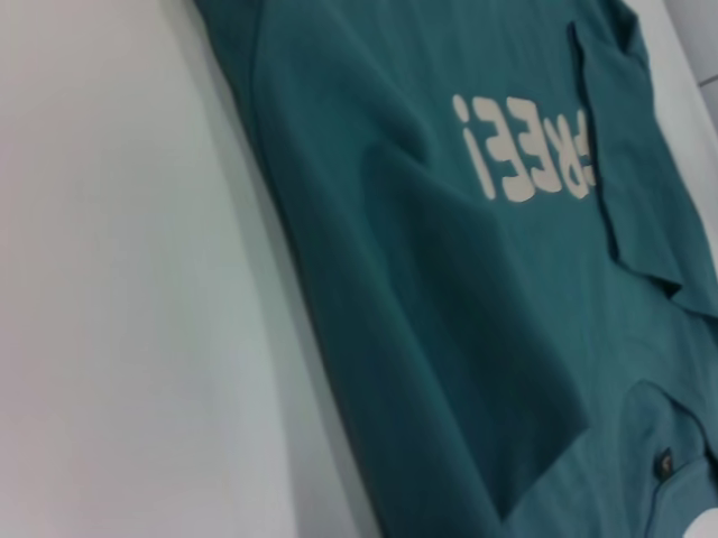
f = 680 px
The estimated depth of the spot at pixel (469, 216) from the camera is 0.23 meters.
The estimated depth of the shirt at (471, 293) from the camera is 0.23 meters.
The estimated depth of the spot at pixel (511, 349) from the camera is 0.22 meters.
